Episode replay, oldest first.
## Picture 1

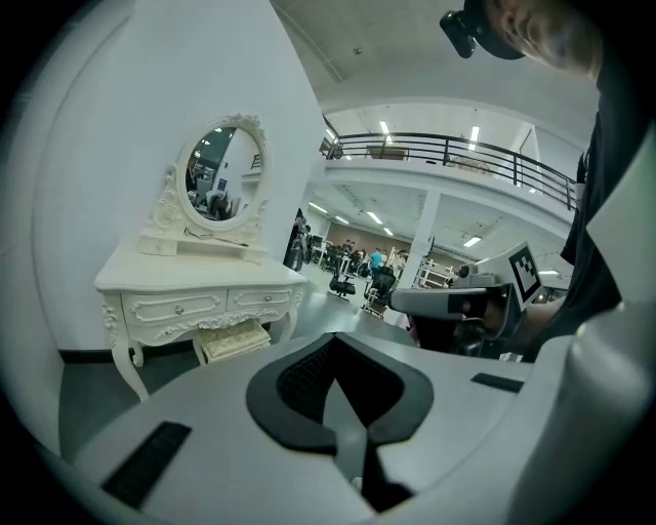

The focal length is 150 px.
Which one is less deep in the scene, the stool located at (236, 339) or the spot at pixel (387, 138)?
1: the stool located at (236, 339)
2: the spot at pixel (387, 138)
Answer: 1
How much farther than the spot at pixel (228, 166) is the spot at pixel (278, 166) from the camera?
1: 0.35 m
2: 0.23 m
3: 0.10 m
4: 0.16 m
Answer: 2
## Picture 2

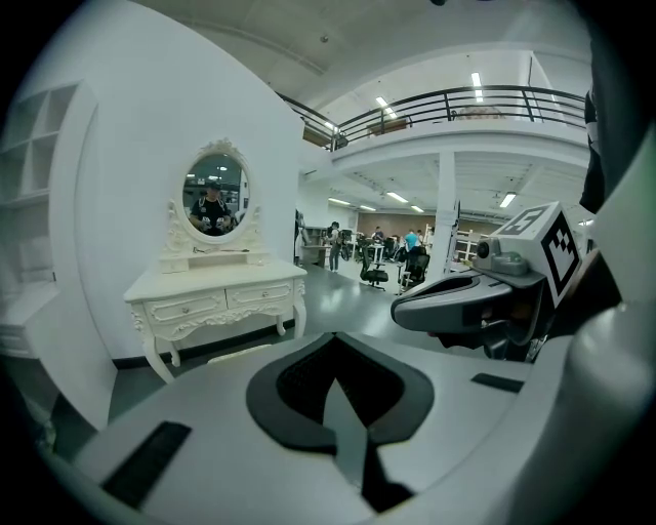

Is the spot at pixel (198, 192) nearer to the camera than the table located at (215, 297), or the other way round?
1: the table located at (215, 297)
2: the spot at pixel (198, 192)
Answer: 1
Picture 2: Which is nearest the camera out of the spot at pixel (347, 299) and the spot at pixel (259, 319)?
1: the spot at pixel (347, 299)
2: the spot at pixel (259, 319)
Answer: 2
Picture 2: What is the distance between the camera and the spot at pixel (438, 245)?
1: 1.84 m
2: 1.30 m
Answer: 1
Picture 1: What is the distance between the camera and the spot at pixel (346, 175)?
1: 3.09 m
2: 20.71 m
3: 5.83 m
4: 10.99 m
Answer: 1
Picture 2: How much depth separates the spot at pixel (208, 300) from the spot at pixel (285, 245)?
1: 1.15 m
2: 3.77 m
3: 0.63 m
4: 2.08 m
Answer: 3
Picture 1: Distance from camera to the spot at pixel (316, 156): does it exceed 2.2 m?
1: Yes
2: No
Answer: 2
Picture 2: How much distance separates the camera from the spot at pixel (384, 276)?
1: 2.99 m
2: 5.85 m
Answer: 1
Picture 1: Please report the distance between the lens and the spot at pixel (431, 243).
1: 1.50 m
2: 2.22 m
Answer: 2
